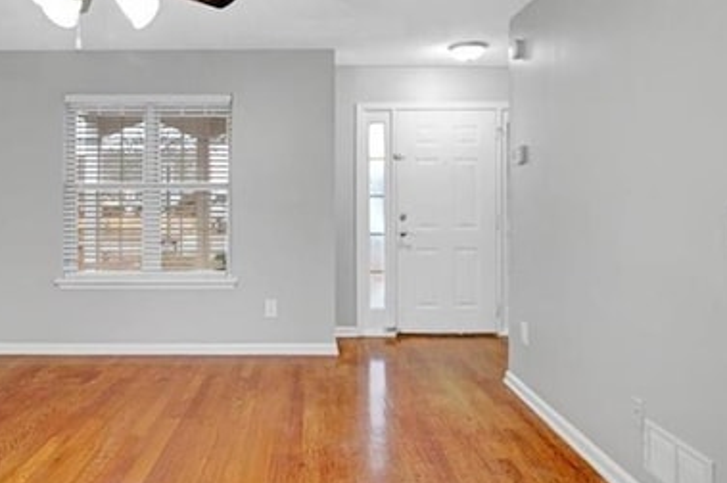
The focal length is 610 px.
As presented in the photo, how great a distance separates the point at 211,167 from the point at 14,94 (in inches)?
64.5

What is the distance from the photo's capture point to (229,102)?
4.61 meters

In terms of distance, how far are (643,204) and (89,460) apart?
104 inches

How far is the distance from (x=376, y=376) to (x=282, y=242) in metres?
1.22

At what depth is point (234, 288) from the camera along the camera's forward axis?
470 cm

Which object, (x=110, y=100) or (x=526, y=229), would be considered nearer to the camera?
(x=526, y=229)

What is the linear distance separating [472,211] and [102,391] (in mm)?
3375

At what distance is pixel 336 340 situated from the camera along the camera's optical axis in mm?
5284

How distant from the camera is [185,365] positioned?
4432 mm

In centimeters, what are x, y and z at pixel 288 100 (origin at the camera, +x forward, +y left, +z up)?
(465, 59, 109)

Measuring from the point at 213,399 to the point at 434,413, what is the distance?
130 centimetres

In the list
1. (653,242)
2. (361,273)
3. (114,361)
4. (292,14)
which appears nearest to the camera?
(653,242)

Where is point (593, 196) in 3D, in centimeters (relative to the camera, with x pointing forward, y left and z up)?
(296, -104, 22)

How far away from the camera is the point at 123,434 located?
3141 millimetres

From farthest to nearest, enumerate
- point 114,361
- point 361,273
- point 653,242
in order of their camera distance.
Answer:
point 361,273 > point 114,361 > point 653,242

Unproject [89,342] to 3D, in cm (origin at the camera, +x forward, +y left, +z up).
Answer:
(461, 213, -78)

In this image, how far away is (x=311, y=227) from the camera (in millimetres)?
4736

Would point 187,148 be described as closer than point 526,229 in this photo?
No

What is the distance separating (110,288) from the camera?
15.1 ft

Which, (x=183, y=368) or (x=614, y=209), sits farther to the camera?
(x=183, y=368)

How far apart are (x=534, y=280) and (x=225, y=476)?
2033mm

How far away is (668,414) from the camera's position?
2.42 m

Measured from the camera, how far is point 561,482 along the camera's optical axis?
283cm
